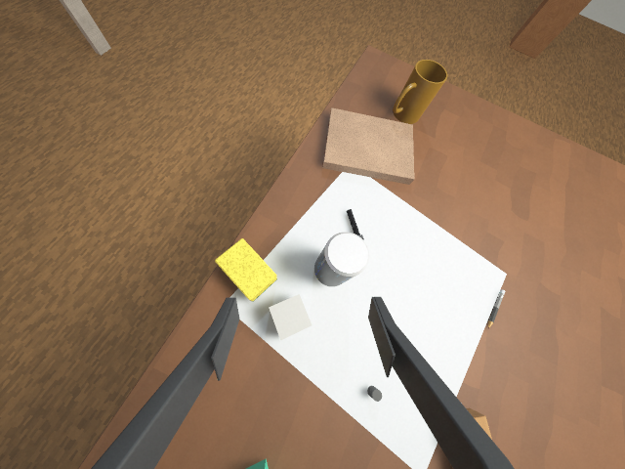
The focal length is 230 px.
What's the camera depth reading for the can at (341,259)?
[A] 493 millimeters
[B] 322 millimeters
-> [B]
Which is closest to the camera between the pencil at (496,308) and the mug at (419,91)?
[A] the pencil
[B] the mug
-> [A]
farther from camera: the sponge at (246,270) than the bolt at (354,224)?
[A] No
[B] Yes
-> [A]
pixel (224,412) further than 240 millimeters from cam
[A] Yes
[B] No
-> [A]
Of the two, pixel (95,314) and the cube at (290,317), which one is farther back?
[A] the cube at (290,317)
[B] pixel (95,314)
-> [B]
